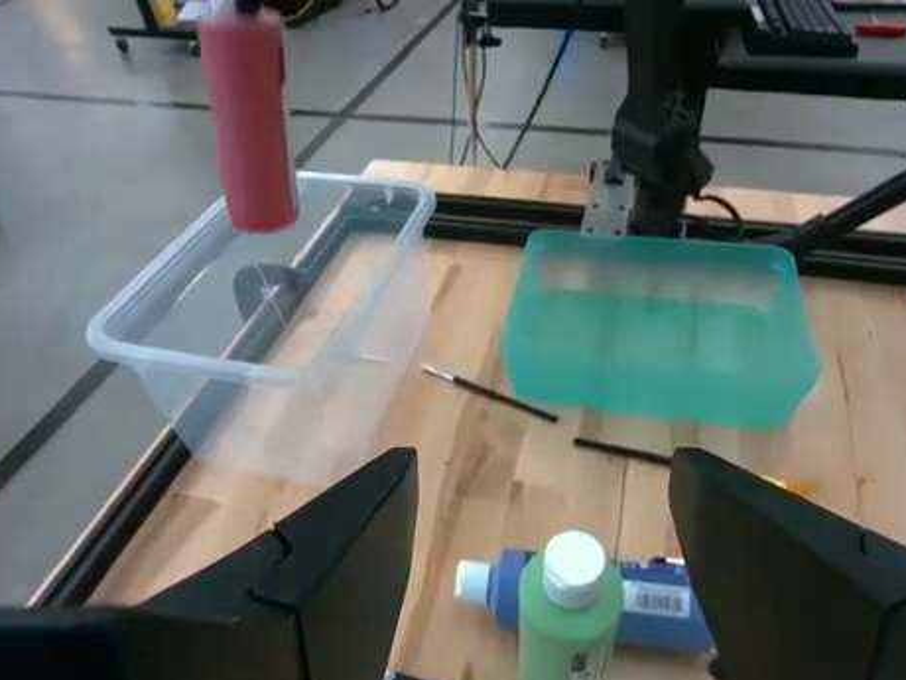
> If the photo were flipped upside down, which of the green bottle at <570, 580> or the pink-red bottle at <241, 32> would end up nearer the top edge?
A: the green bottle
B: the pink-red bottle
A
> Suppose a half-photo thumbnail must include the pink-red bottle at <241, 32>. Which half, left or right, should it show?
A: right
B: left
B
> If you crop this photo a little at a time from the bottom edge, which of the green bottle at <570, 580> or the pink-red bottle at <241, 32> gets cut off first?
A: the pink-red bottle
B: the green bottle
B
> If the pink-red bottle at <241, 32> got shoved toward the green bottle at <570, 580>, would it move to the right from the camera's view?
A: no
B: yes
B
